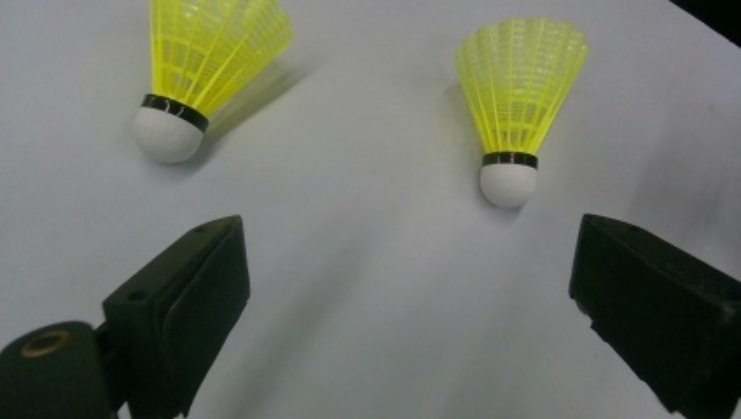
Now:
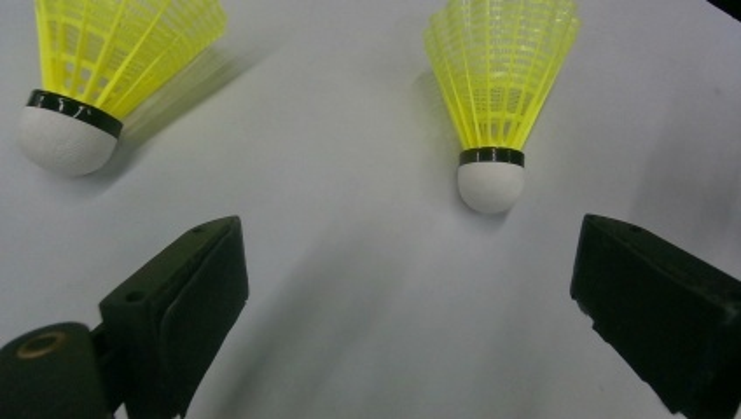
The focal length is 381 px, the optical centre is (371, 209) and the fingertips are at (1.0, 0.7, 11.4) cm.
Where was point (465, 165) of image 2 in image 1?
[487, 166]
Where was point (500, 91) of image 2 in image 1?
[520, 105]
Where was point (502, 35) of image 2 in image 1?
[523, 59]
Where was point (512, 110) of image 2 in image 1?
[529, 121]
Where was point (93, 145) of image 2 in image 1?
[190, 139]
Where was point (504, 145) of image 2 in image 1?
[521, 150]
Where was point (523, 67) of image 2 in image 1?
[539, 86]
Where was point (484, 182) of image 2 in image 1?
[503, 181]
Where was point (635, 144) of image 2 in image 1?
[634, 152]
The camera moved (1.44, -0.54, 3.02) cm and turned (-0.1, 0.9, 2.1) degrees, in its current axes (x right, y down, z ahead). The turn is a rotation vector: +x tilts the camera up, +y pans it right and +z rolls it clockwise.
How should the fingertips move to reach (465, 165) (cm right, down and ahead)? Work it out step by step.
Same point in image 1: (487, 166)
Lens distortion: small
Corrected for the turn = (487, 166) rotated by (0.1, -0.9, -2.1) degrees = (479, 161)
Parallax in x = 479 - 465 = 14 px
Pixels from centre = 479 - 371 = 108 px
Depth = (focal length · move right - pixels from centre · move ahead) / parallax = (381 · 1.44 - 108 · 3.02) / 14 = (548.64 - 326.16) / 14 = 222.48 / 14 = 15.9 cm
Right of the camera = (x - centre x) · depth / focal length = (465 - 371) · 15.9 / 381 = 3.9 cm
Down from the camera = (y - centre y) · depth / focal length = (165 - 209) · 15.9 / 381 = -1.8 cm
From the fingertips = (right, down, depth) - fingertips = (3.9, -1.8, 15.9) - (1.0, 0.7, 11.4) = (2.9, -2.5, 4.5) cm
Between the fingers? no
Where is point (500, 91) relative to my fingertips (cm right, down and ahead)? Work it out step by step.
Same point in image 1: (520, 105)
Lens distortion: small
Corrected for the turn = (520, 105) rotated by (0.1, -0.9, -2.1) degrees = (509, 100)
Parallax in x = 509 - 500 = 9 px, too small to triangulate
Depth ≈ 14.8 cm
Right of the camera = (x - centre x) · depth / focal length = (500 - 371) · 14.8 / 381 = 5.0 cm
Down from the camera = (y - centre y) · depth / focal length = (91 - 209) · 14.8 / 381 = -4.6 cm
From the fingertips = (right, down, depth) - fingertips = (5.0, -4.6, 14.8) - (1.0, 0.7, 11.4) = (4.0, -5.3, 3.4) cm
Between the fingers? no
